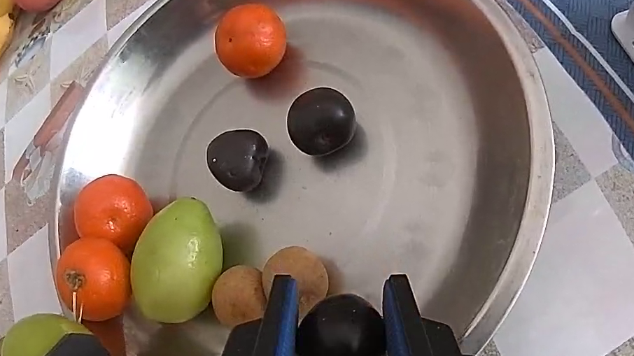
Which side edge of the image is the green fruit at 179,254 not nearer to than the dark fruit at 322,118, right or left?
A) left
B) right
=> B
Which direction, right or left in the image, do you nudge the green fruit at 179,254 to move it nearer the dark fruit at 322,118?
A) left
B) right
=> B
